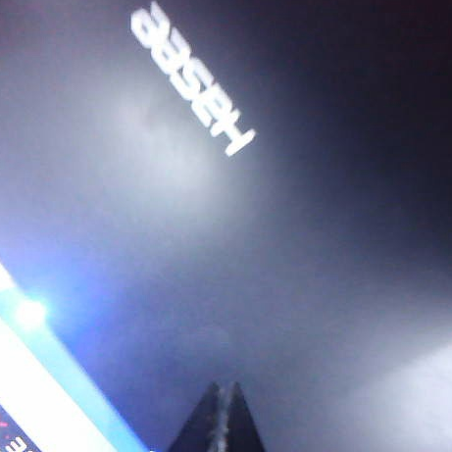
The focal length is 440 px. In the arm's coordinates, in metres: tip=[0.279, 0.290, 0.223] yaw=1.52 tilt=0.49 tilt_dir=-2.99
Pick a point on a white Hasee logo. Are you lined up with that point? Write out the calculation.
White Hasee logo: at (192, 79)
Spot straight below the gripper: (276, 278)
Gap right in the picture ≈ -0.040 m
Gap up in the picture ≈ 0.090 m
Picture right, in the arm's axes = (cos(yaw), sin(yaw)) = (cos(1.52), sin(1.52)) = (0.051, 0.999)
Picture up, in the arm's axes = (-sin(yaw), cos(yaw)) = (-0.999, 0.051)
Move = gap right × picture right + gap up × picture up = -0.040 × (0.051, 0.999) + 0.090 × (-0.999, 0.051) = (-0.092, -0.035) m
New position = tip + move = (0.279, 0.290) + (-0.092, -0.035) = (0.187, 0.255) m
Length of the move = √((-0.092)² + (-0.035)²) = 0.098 m
Lined up (within 0.02 m)? 0.098 ≥ 0.02, so no
